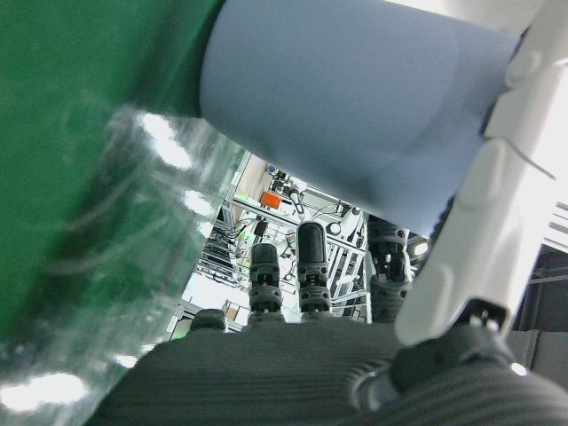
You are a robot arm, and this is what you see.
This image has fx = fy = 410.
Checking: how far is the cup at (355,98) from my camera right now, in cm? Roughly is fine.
Approx. 13 cm.
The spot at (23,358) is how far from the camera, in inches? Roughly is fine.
Approx. 4 in.
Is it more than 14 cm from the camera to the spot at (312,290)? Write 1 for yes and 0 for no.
1
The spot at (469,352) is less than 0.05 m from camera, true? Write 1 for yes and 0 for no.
0
